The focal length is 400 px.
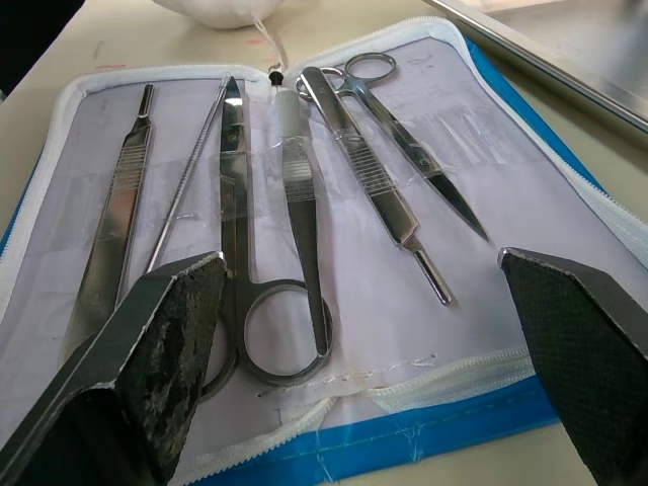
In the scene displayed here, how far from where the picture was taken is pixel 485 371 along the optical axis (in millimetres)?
86

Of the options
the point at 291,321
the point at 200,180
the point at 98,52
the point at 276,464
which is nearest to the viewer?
the point at 276,464

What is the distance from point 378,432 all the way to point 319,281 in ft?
0.12

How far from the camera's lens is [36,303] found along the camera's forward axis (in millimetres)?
103

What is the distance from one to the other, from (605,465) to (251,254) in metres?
0.09

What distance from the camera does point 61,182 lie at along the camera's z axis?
0.14 meters

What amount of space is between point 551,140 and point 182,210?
122mm

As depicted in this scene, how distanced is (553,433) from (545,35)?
0.19 m

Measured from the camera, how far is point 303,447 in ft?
0.26

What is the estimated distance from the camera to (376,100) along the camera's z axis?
157mm

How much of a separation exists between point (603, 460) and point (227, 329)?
0.253ft

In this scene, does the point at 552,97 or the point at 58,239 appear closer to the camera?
the point at 58,239

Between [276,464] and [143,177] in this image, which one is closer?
[276,464]

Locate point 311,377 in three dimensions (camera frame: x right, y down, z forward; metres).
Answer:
(-0.003, 0.030, 0.088)

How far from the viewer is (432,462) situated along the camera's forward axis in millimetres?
77

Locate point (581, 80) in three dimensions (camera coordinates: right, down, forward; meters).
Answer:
(0.098, -0.061, 0.152)

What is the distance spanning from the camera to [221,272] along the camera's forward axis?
100 millimetres

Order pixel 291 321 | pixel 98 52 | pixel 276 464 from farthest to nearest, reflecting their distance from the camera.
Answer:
pixel 98 52 > pixel 291 321 > pixel 276 464

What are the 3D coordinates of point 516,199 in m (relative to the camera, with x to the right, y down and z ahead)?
(0.056, -0.012, 0.116)

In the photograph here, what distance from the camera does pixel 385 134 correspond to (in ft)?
0.47

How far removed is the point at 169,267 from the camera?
9.3 centimetres

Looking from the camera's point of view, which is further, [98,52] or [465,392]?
[98,52]

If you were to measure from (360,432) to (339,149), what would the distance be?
0.09m
